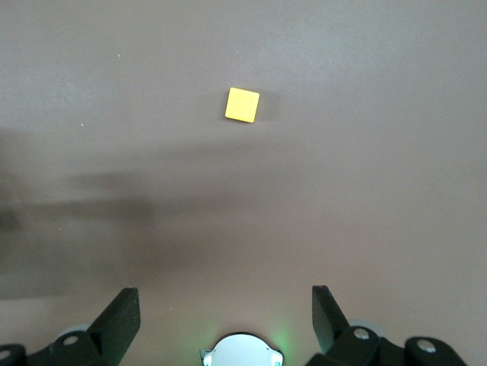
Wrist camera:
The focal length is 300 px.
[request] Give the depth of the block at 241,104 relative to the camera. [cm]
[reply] 49.9 cm
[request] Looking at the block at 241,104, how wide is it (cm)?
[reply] 5.3 cm
